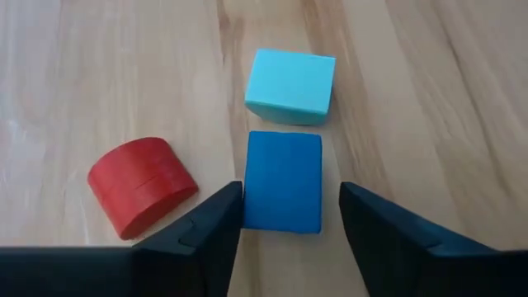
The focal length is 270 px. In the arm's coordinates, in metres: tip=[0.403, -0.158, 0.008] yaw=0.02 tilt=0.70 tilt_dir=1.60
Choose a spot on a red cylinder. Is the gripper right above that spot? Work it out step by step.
Red cylinder: at (142, 182)
Going straight down, the gripper lands at: (291, 198)
Error right in the picture ≈ -0.059 m
Error up in the picture ≈ 0.005 m
Picture right, in the arm's axes = (cos(yaw), sin(yaw)) = (cos(0.02), sin(0.02)) = (1.000, 0.020)
Picture up, in the arm's axes = (-sin(yaw), cos(yaw)) = (-0.020, 1.000)
Move = error right × picture right + error up × picture up = -0.059 × (1.000, 0.020) + 0.005 × (-0.020, 1.000) = (-0.059, 0.004) m
New position = tip + move = (0.403, -0.158) + (-0.059, 0.004) = (0.344, -0.154) m
Distance to move = √((-0.059)² + 0.004²) = 0.059 m
Lined up (within 0.02 m)? 0.059 ≥ 0.02, so no
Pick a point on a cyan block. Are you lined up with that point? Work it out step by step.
Cyan block: at (289, 91)
Going straight down, the gripper lands at: (291, 198)
Error right in the picture ≈ 0.000 m
Error up in the picture ≈ 0.044 m
Picture right, in the arm's axes = (cos(yaw), sin(yaw)) = (cos(0.02), sin(0.02)) = (1.000, 0.020)
Picture up, in the arm's axes = (-sin(yaw), cos(yaw)) = (-0.020, 1.000)
Move = error right × picture right + error up × picture up = 0.000 × (1.000, 0.020) + 0.044 × (-0.020, 1.000) = (-0.001, 0.044) m
New position = tip + move = (0.403, -0.158) + (-0.001, 0.044) = (0.402, -0.114) m
Distance to move = √((-0.001)² + 0.044²) = 0.044 m
Lined up (within 0.02 m)? 0.044 ≥ 0.02, so no
